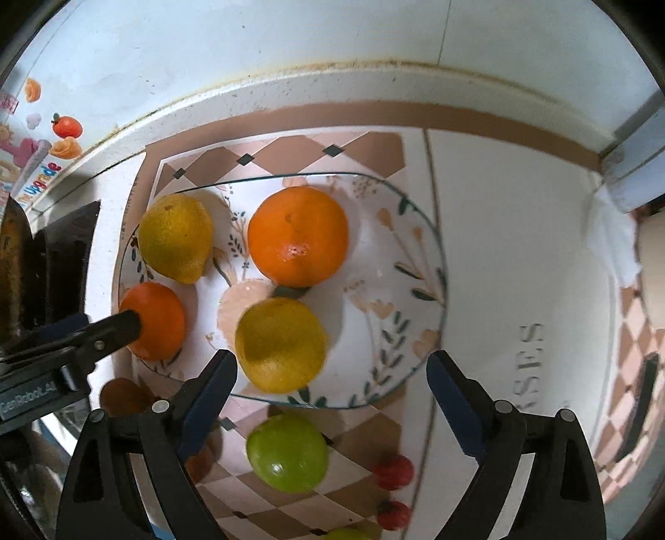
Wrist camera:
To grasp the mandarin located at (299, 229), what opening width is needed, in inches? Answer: around 2.4 in
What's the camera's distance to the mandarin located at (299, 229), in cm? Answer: around 13.6 cm
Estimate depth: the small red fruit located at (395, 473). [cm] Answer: around 14.2 cm
